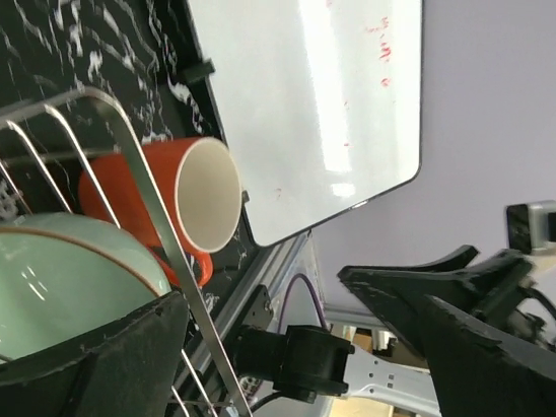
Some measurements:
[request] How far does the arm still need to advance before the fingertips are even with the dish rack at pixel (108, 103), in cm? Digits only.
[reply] 9.3
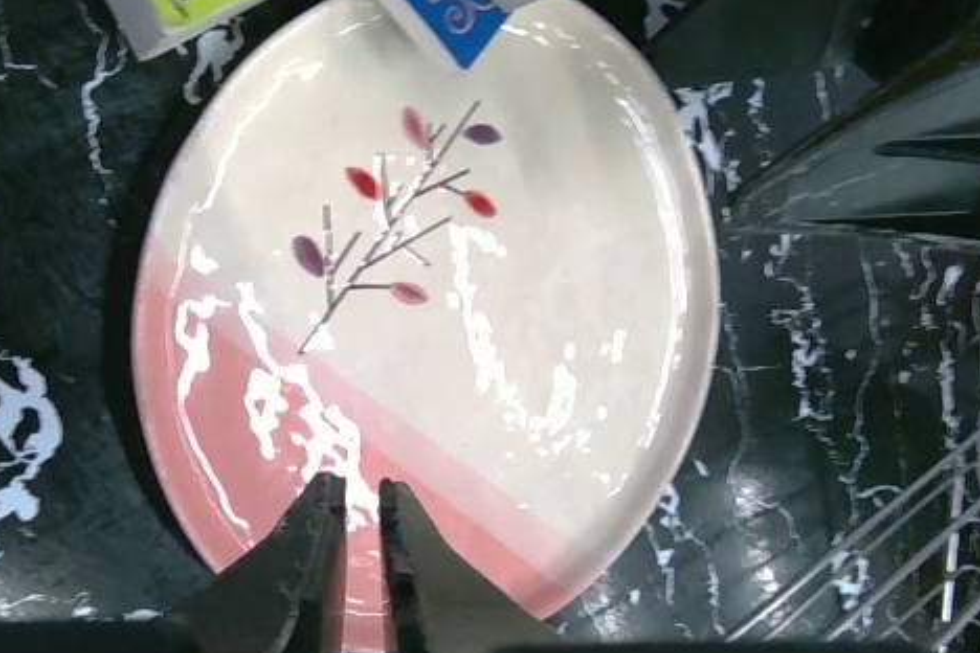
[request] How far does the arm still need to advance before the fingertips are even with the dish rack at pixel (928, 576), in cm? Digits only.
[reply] 13.1
